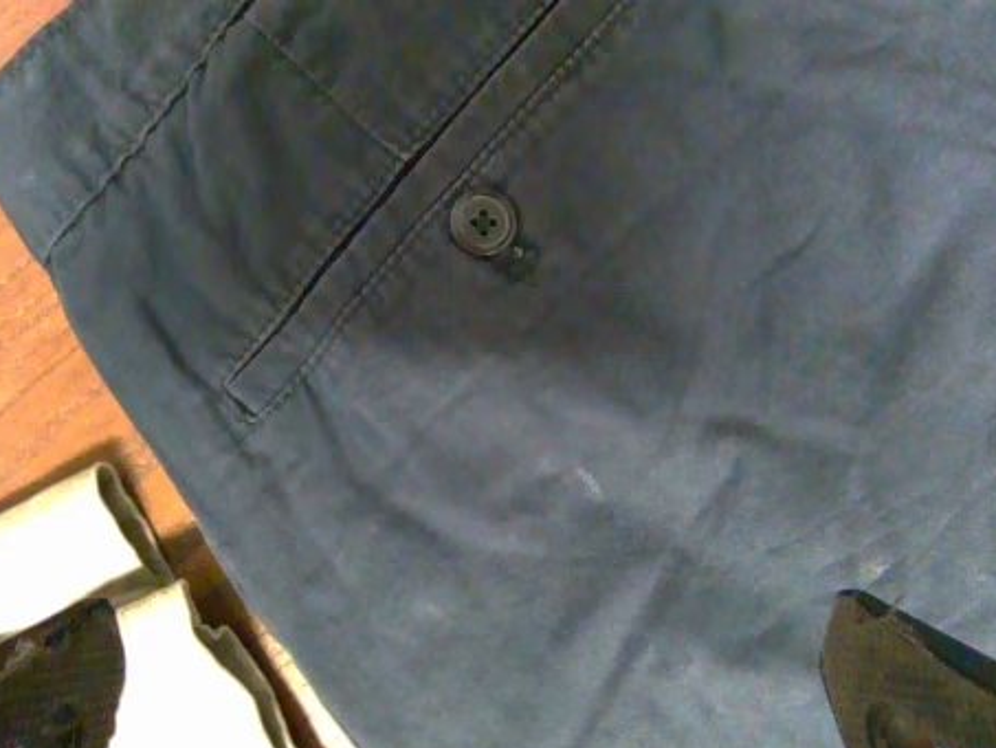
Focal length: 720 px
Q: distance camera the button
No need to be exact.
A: 16 cm
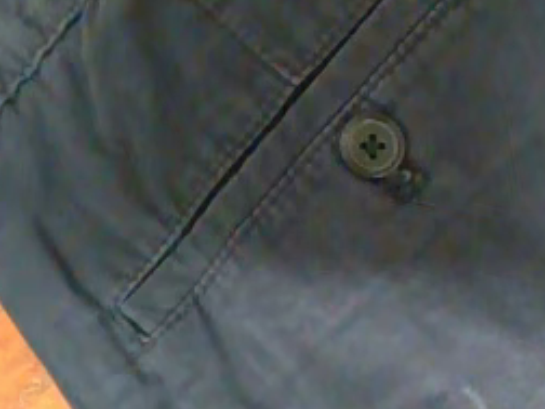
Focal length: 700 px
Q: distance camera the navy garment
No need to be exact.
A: 17 cm
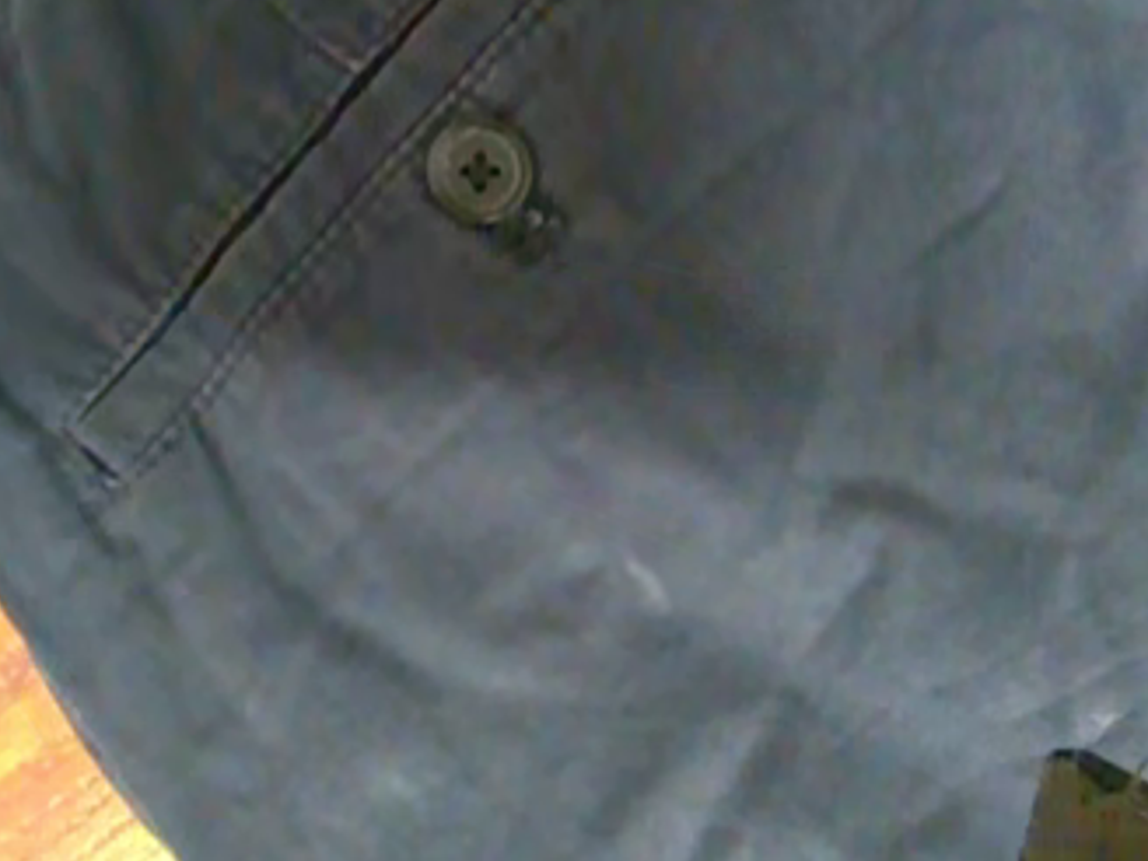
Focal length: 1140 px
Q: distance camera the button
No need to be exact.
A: 17 cm
